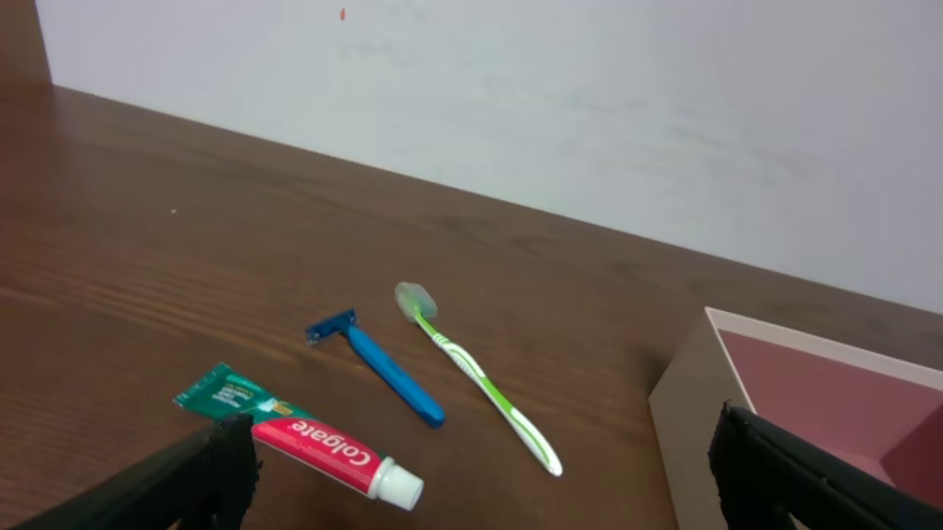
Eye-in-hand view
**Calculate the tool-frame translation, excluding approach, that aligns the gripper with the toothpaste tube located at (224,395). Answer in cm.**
14.4 cm to the left and 11.5 cm down

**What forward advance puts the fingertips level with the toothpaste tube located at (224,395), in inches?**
5.6 in

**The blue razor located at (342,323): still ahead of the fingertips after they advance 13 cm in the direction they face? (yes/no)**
yes

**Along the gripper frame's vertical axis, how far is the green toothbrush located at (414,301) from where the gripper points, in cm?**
12.1 cm down

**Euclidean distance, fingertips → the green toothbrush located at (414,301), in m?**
0.292 m

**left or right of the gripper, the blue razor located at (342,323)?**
left

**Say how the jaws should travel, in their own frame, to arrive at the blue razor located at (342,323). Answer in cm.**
9.6 cm to the left, 11.7 cm down and 22.2 cm forward

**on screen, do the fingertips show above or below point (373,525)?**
above

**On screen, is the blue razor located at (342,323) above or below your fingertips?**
above

